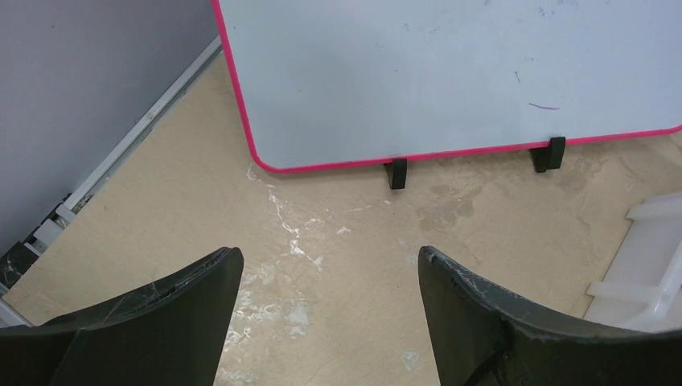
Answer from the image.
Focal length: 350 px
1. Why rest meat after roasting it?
Resting helps the meat hold on to its juices when it is cut.
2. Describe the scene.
A white board with a pink edge stands over a beige, scuffed surface, with two small black supports along its lower edge. Two dark gripper fingers reach in from the bottom, a grey panel is at the upper left, and a whitish plastic object is at the right.
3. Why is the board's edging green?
It isn't green; it's pink.
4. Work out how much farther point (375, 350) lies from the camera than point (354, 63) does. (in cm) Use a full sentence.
From the camera, point (375, 350) is more distant than point (354, 63) by 4.3cm.
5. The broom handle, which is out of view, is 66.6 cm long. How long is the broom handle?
66.6 cm
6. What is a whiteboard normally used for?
It is used for writing or drawing with markers that can be wiped off.
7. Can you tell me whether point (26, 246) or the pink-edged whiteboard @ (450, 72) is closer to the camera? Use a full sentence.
Comparing point (26, 246) and the pink-edged whiteboard @ (450, 72), the smaller distance from the camera belongs to the pink-edged whiteboard @ (450, 72).
